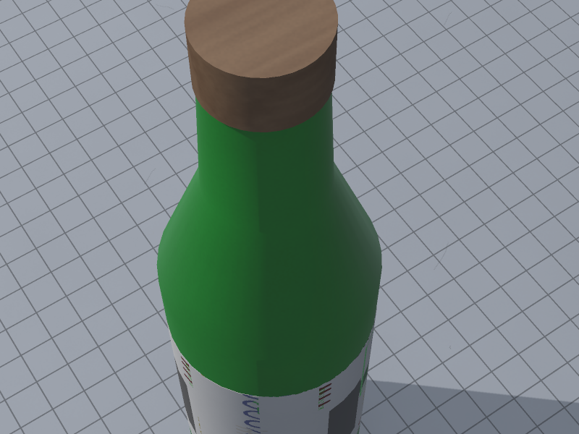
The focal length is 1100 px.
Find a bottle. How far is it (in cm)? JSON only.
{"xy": [268, 231], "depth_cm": 25.1}
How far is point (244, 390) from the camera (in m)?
0.295
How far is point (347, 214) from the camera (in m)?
0.266
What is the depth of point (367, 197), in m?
0.468
